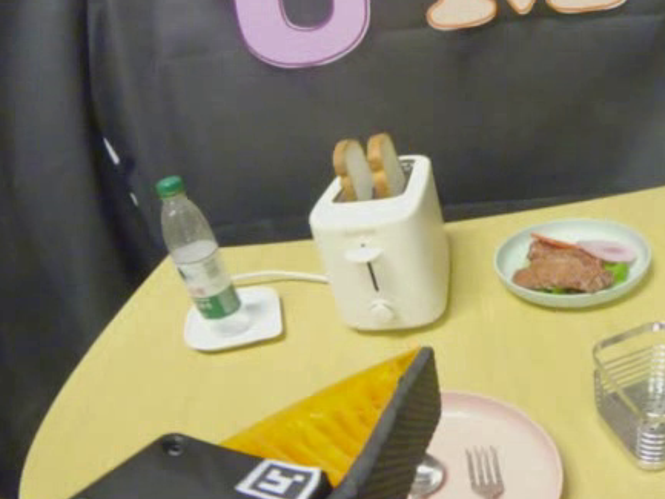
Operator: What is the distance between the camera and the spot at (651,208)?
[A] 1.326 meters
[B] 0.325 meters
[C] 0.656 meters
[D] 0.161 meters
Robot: [C]
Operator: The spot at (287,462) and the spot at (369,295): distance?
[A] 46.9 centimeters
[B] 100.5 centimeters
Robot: [A]
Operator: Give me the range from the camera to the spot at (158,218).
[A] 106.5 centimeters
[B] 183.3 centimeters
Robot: [A]
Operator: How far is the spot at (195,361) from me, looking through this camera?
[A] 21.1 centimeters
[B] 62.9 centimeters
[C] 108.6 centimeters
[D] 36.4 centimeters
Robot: [B]
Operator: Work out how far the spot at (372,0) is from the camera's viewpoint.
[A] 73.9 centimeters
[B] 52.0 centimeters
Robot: [A]
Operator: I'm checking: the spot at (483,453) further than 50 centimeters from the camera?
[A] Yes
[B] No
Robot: [B]
